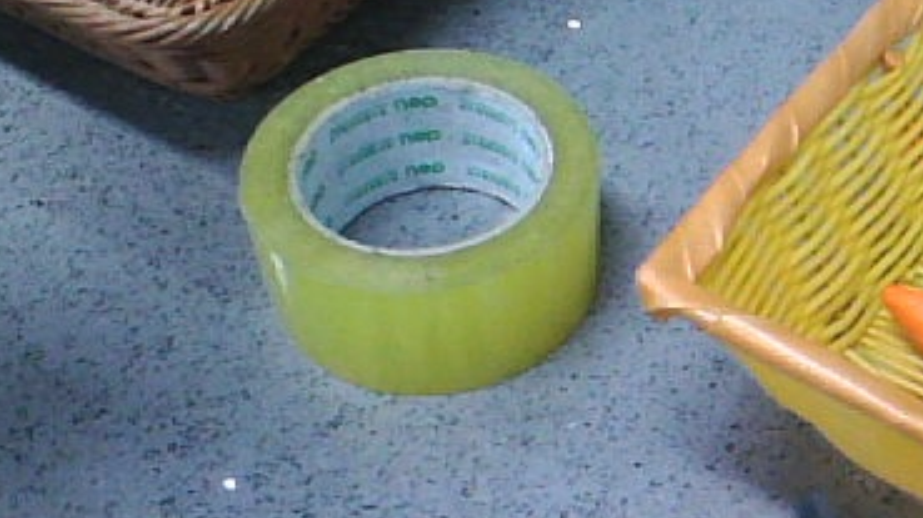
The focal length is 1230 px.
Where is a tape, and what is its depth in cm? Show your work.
Position in the image: (433, 319)
Opposite edges: (248, 221), (596, 221)
Size in pixels = 596 − 248 = 348 px
True size ≈ 10.4 cm
Depth = focal length × true size / size in pixels = 1230 × 10.4 / 348 = 36.8 cm
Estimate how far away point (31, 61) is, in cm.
49.5
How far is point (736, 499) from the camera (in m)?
0.354
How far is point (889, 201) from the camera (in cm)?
38.0
